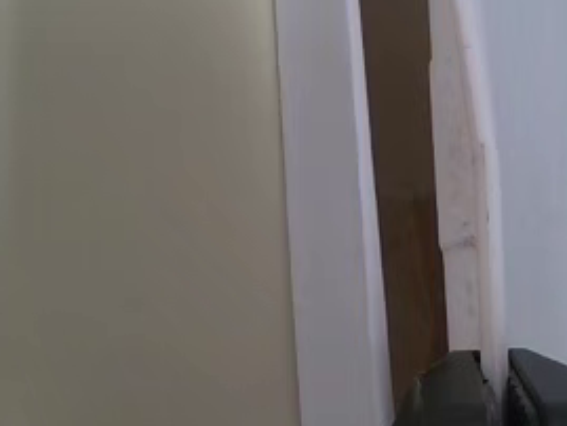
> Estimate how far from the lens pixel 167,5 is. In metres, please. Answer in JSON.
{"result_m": 0.137}
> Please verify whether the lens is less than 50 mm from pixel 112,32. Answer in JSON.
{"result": false}
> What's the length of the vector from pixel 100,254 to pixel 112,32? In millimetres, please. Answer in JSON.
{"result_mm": 34}
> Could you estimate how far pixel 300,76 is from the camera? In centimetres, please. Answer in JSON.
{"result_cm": 13.7}
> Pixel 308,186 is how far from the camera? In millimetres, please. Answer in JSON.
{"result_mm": 132}
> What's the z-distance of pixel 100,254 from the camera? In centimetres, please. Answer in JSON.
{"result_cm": 11.9}
